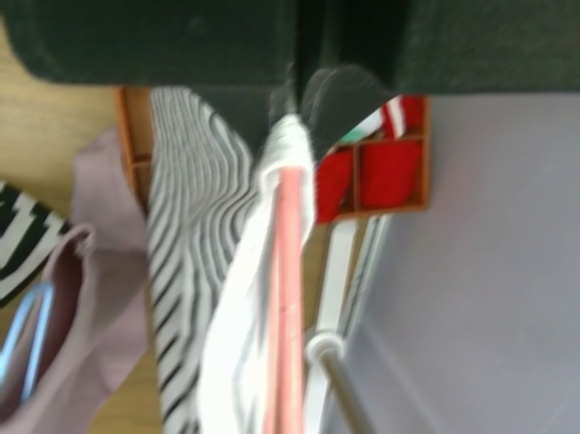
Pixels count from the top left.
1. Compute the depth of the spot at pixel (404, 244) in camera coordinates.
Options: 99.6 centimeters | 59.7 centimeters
59.7 centimeters
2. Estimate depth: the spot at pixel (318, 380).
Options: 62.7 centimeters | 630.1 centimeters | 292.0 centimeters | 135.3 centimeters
62.7 centimeters
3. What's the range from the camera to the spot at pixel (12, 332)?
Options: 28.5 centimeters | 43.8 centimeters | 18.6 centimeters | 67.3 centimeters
18.6 centimeters
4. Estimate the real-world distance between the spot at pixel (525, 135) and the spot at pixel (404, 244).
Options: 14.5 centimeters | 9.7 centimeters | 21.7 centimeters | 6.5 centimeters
21.7 centimeters
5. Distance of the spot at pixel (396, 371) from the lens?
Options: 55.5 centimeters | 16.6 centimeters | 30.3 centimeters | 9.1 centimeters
55.5 centimeters
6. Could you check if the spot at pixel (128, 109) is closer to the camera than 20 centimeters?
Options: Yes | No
No
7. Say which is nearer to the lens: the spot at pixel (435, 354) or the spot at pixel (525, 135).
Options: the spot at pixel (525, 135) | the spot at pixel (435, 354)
the spot at pixel (525, 135)
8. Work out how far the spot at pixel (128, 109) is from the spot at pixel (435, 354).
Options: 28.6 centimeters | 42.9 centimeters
42.9 centimeters
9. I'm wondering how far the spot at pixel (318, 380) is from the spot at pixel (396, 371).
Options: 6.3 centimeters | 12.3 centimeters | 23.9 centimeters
12.3 centimeters
